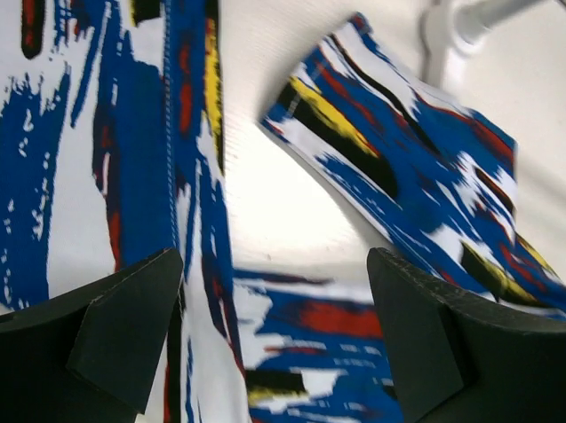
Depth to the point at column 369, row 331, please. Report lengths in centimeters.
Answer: 27.8
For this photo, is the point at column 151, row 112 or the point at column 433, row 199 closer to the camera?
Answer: point at column 151, row 112
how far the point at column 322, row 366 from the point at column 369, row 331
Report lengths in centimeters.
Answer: 4.7
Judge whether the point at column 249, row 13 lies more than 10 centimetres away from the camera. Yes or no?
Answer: yes
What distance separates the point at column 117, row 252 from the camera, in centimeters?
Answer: 21.8
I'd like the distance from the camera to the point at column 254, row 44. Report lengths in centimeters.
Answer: 26.3
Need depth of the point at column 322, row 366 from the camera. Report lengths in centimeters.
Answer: 26.8
